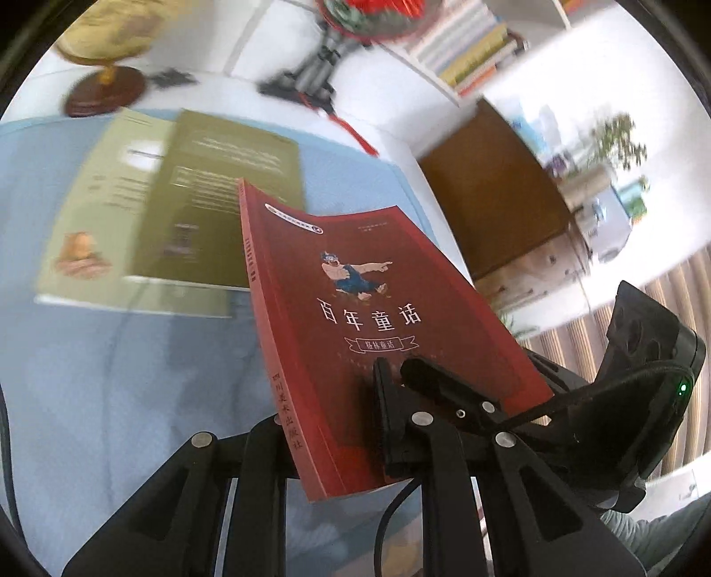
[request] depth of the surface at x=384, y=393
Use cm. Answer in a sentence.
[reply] From the lens, the surface at x=384, y=393 is about 9.7 cm away.
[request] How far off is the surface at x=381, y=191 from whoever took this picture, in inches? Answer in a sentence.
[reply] The depth of the surface at x=381, y=191 is 15.5 in.
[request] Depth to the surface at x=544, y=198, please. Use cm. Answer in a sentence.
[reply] Relative to the camera, the surface at x=544, y=198 sits at a depth of 39.7 cm.
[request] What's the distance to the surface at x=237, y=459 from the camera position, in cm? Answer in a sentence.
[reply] The surface at x=237, y=459 appears at a camera distance of 6.6 cm.
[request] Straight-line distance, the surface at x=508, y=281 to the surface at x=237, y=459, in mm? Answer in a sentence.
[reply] As the crow flies, the surface at x=508, y=281 to the surface at x=237, y=459 is 735 mm.
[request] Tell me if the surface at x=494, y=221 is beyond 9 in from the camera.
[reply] yes
